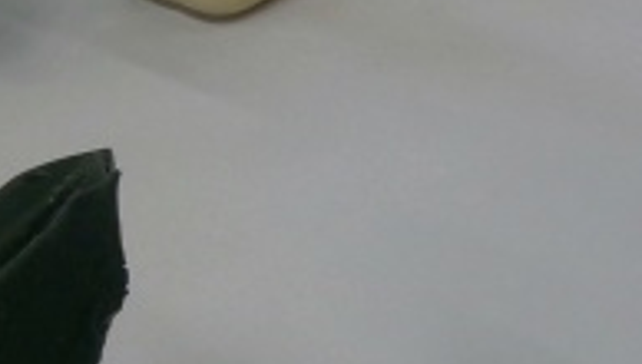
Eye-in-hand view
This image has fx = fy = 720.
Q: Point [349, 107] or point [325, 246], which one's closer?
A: point [325, 246]
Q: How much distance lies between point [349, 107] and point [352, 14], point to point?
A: about 3 inches
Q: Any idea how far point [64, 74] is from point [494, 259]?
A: about 8 inches
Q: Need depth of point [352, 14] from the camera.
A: about 14 inches
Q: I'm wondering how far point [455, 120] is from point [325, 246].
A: about 3 inches
